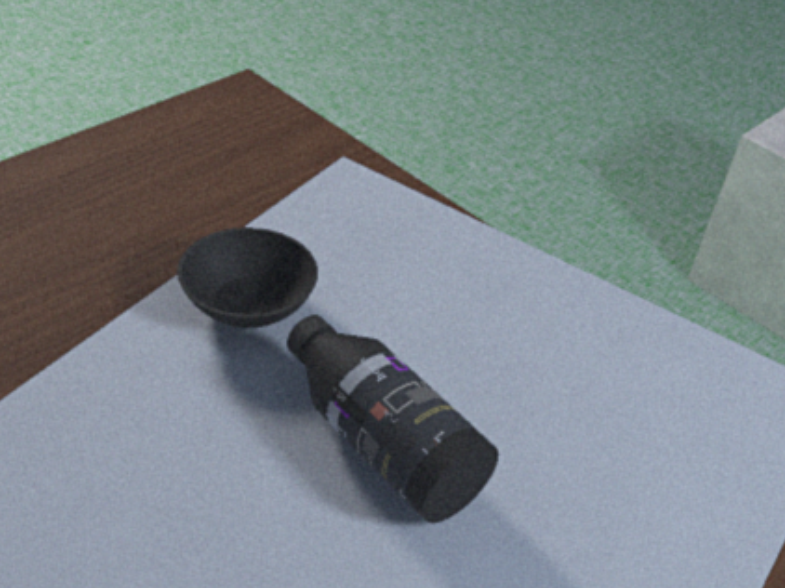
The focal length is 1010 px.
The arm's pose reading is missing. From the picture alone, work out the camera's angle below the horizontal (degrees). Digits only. 41
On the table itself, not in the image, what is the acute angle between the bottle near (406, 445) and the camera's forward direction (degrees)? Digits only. 43
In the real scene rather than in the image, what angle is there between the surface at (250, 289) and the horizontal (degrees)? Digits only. 0
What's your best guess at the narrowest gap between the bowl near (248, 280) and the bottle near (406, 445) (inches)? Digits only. 0.9
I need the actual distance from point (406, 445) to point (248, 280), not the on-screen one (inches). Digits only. 8.6
